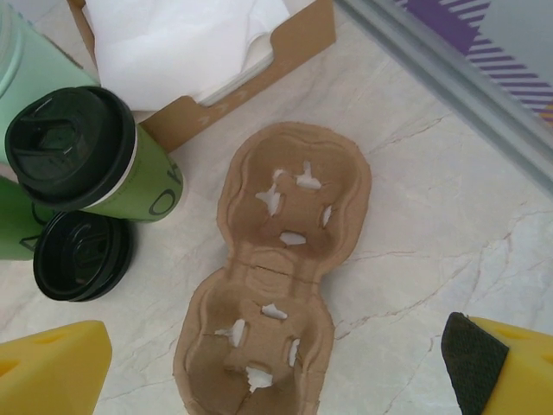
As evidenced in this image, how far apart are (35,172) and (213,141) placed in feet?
0.51

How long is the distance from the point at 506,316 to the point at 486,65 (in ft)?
0.77

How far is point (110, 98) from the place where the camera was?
22.3 cm

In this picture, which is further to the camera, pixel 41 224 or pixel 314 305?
pixel 41 224

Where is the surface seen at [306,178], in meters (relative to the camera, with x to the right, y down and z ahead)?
(0.029, -0.026, 0.295)

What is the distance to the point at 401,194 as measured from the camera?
0.27 m

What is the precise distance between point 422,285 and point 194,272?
7.33 inches

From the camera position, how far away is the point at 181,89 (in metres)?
0.31

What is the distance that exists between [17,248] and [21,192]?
55 mm

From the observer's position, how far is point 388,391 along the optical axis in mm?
239

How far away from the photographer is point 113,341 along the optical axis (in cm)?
30.1

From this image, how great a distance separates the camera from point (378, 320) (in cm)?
25.3

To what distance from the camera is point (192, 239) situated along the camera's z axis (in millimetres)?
309

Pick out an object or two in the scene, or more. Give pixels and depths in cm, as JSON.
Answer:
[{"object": "round black plastic lid", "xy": [73, 151], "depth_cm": 20.9}, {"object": "brown moulded-pulp two-cup carrier", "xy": [276, 268], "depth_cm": 23.9}, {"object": "pale marbled table", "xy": [449, 225], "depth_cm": 25.8}, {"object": "loose black plastic lid", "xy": [82, 257], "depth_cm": 30.6}]

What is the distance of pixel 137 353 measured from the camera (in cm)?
29.3

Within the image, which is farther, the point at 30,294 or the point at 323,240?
the point at 30,294

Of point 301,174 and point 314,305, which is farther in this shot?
point 301,174

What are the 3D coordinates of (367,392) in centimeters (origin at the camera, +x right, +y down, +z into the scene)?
(6.9, 13.2, 24.3)
